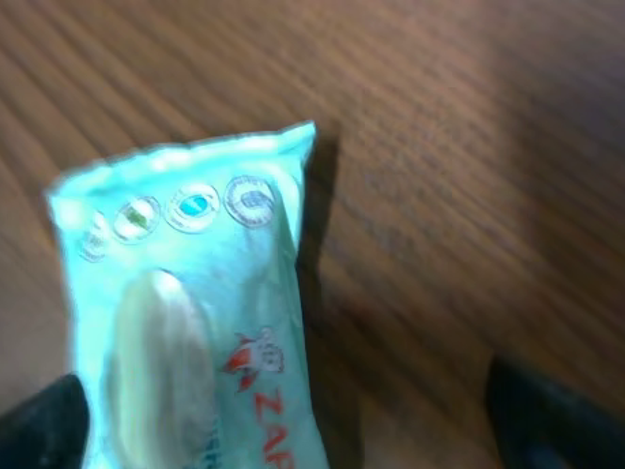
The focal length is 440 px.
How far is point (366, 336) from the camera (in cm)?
12.7
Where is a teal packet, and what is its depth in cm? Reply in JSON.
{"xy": [176, 217], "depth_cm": 11.0}
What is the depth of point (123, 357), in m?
0.105
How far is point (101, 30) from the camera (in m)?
0.159
